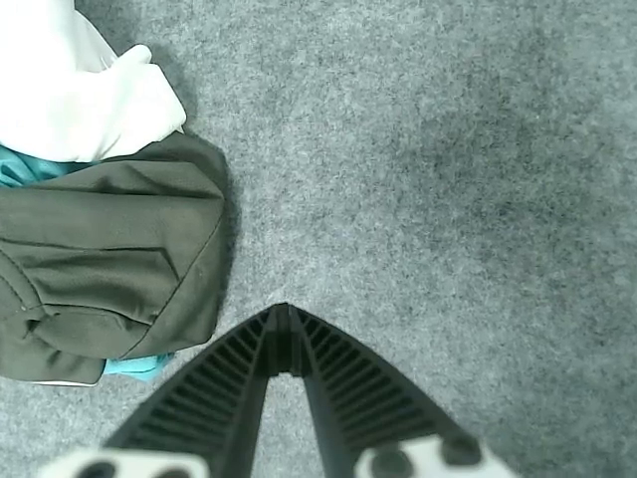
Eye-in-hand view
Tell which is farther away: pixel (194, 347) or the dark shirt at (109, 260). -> Pixel (194, 347) is further.
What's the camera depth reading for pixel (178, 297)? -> Roughly 21.6 cm from the viewpoint.
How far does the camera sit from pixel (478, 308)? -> The depth is 22.4 cm.
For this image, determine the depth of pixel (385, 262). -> Estimated at 22.8 cm.
